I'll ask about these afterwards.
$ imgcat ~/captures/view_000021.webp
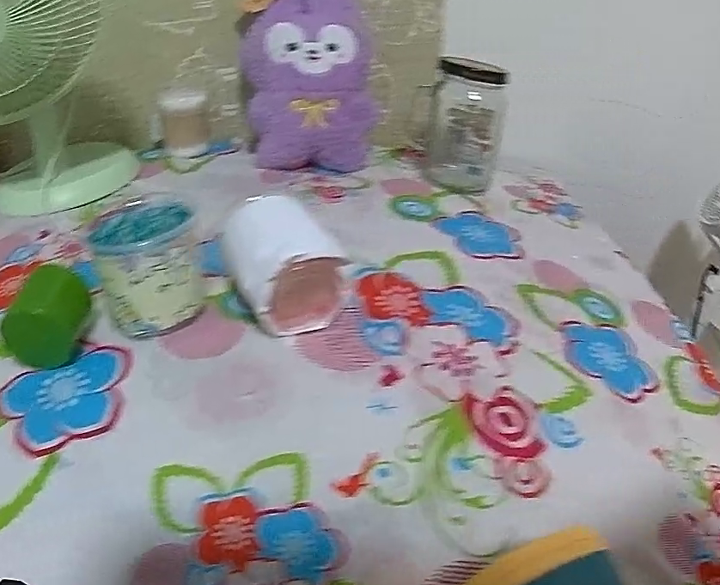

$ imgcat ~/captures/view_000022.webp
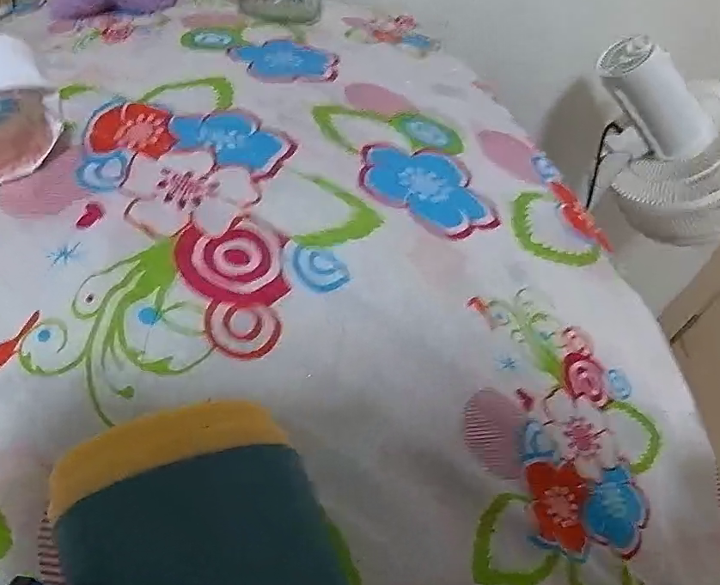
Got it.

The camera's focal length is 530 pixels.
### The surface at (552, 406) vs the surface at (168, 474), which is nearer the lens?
It's the surface at (168, 474).

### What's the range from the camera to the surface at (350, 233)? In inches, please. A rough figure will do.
It's roughly 10 inches from the lens.

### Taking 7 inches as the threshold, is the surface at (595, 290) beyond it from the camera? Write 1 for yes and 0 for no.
1

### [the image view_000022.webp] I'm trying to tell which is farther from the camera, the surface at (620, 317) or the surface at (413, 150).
The surface at (413, 150) is further.

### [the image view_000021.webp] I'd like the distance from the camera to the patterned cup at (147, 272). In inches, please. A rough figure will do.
It's 11 inches away.

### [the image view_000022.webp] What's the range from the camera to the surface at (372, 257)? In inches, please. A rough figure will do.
Somewhere near 10 inches.

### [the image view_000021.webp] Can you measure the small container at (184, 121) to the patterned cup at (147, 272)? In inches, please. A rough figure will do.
About 14 inches, straight-line.

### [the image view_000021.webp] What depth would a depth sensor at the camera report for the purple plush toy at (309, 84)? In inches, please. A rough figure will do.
21 inches from the camera.

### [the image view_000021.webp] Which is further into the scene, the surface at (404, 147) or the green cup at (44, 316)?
The surface at (404, 147) is farther.

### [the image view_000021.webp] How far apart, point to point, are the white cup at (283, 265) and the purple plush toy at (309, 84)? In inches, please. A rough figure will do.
Looks like 12 inches.

